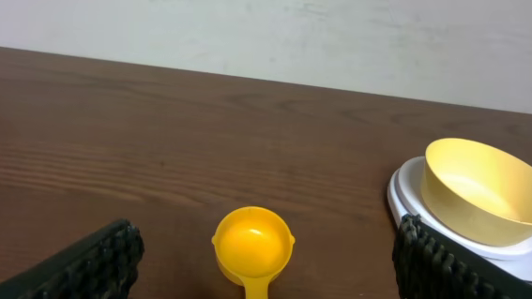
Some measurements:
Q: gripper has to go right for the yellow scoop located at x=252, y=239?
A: no
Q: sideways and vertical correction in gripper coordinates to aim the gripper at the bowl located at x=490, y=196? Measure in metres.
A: 0.236 metres right; 0.133 metres down
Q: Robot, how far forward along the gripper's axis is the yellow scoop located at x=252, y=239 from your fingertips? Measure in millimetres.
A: ~132 millimetres
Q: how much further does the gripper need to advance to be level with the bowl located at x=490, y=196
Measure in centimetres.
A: ~19.1 centimetres
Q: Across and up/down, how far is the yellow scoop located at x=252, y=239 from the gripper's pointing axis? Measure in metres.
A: 0.016 metres left; 0.135 metres down
